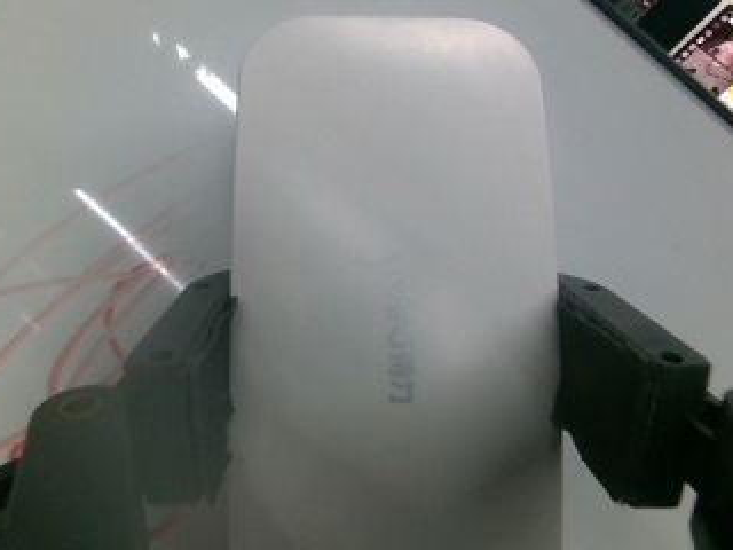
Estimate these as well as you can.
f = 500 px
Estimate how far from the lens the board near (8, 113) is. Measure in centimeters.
About 11.4 centimeters from the camera.

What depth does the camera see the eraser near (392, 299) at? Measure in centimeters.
About 8.7 centimeters from the camera.

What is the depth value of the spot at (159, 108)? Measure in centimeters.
Somewhere near 11.9 centimeters.

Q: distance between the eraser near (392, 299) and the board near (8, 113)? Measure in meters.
My estimate is 0.103 meters.

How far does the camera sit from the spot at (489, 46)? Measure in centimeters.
Maybe 9.7 centimeters.

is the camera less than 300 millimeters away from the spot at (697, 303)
Yes

